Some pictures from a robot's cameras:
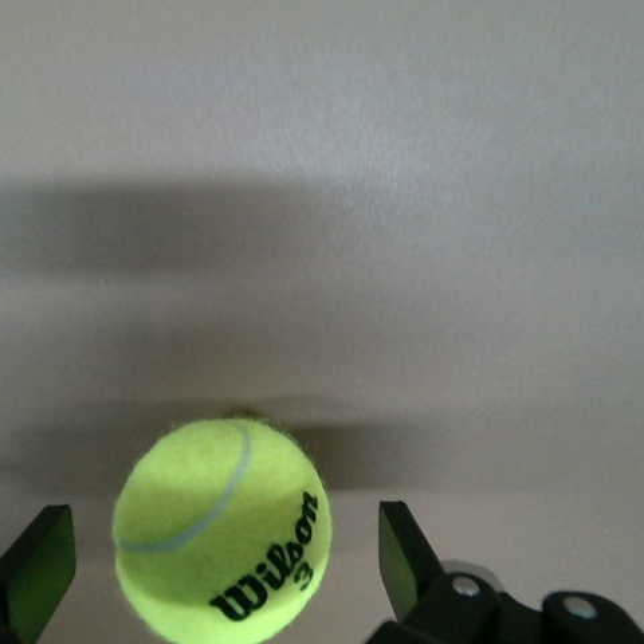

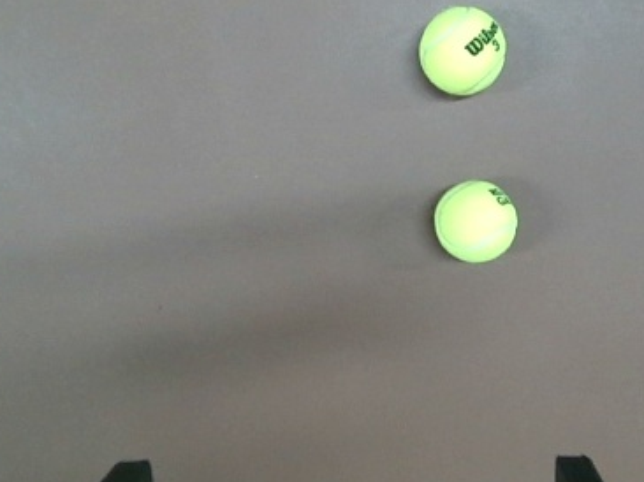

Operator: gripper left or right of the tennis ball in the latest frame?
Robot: left
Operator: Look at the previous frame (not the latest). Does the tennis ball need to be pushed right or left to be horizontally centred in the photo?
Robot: right
